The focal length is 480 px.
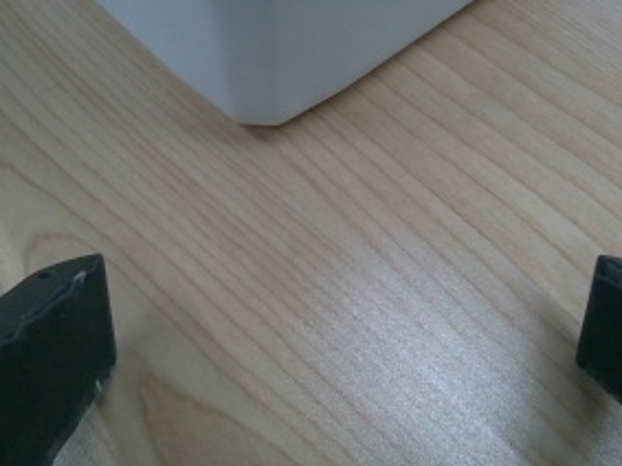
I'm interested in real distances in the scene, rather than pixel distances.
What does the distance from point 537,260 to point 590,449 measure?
0.039 metres

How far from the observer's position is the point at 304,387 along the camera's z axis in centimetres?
9.4

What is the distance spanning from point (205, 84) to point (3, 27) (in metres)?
0.076

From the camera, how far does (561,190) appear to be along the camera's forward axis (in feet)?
0.380

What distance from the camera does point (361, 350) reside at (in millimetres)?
97

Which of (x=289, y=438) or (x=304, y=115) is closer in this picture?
(x=289, y=438)

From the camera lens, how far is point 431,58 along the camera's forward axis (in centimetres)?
13.6

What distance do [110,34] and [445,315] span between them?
12.2 centimetres

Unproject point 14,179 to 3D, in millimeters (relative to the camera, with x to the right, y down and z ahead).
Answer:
(-73, -13, 116)

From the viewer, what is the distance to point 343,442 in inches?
3.52

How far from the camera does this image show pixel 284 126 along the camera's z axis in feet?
0.407

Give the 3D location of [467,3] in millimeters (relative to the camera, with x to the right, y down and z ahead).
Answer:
(44, -65, 138)

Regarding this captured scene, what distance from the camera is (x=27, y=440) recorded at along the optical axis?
6.1 cm

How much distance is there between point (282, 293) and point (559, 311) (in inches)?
2.32

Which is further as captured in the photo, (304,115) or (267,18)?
(304,115)

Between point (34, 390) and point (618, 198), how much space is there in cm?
12.5

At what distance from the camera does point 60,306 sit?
68mm

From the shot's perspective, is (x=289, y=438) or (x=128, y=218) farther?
(x=128, y=218)

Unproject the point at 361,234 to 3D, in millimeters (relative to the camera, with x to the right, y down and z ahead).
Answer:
(11, 0, 110)

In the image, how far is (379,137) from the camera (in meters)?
0.123
